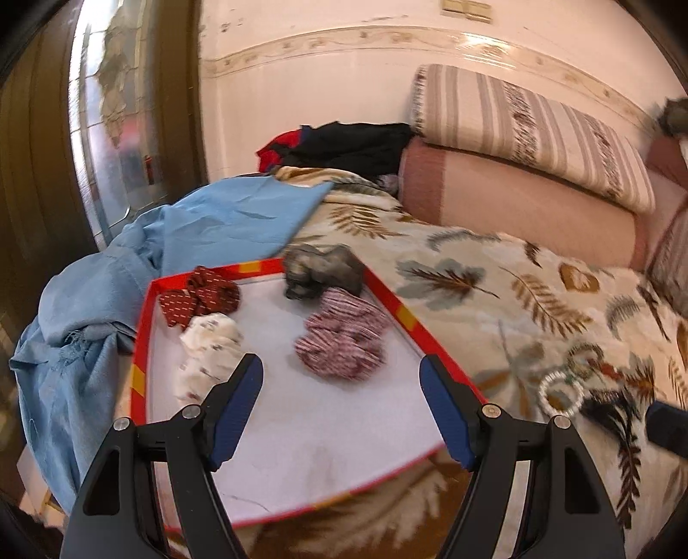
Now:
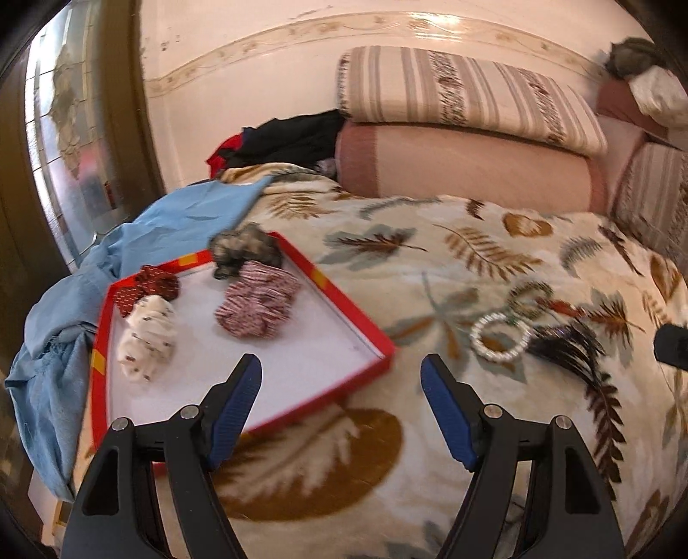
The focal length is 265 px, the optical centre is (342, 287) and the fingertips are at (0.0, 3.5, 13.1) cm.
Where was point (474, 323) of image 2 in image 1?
[541, 380]
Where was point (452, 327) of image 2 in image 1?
[523, 382]
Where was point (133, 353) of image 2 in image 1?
[199, 391]
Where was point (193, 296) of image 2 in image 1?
[256, 313]
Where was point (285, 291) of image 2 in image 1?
[375, 329]
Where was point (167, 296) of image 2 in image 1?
[227, 309]
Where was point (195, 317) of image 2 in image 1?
[260, 340]
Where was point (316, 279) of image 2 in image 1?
[401, 317]
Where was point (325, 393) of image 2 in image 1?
[426, 453]
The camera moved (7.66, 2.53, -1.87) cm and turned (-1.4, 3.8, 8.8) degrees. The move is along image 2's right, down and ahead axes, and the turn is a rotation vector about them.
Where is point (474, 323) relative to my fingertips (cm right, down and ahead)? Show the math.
In image 1: (541, 380)
Lens distortion: too large to triangulate
Depth ≈ 25.0 cm
Right of the camera ≈ 13.7 cm
Down from the camera ≈ 3.7 cm
Offset = (right, down, depth) - fingertips = (13.7, 3.7, 25.0) - (0.0, 3.5, 13.1) = (13.7, 0.2, 11.9) cm
Between the fingers? no
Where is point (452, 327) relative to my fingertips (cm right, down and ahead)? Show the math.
In image 1: (523, 382)
Lens distortion: too large to triangulate
Depth ≈ 24.8 cm
Right of the camera ≈ 11.0 cm
Down from the camera ≈ 3.9 cm
Offset = (right, down, depth) - fingertips = (11.0, 3.9, 24.8) - (0.0, 3.5, 13.1) = (11.0, 0.4, 11.7) cm
Between the fingers? no
